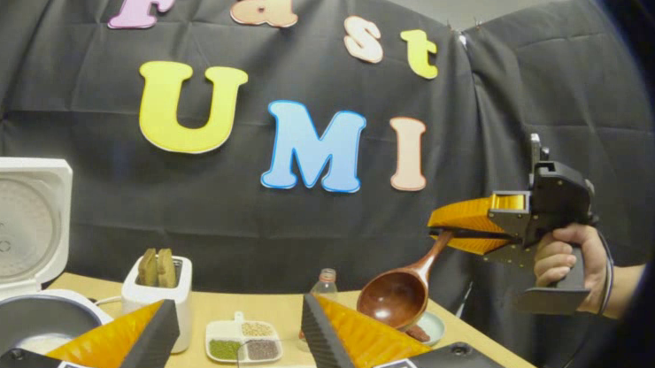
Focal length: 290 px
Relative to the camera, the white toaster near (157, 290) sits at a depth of 42.3 centimetres.
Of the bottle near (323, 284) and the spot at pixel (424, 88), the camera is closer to the bottle near (323, 284).
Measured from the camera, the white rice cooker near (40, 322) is 23.2 centimetres away.
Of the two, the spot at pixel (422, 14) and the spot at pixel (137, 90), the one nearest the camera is the spot at pixel (137, 90).
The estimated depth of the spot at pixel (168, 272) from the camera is 48.4 centimetres.
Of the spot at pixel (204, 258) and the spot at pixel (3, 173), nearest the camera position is the spot at pixel (3, 173).
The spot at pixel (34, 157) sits 51.9 centimetres from the camera.
